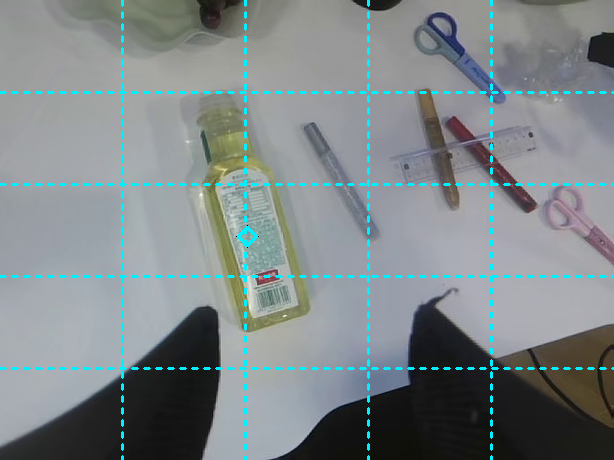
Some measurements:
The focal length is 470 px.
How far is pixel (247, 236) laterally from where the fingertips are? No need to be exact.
0.05m to the left, roughly.
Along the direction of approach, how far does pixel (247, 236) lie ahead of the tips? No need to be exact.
Still 0.24m.
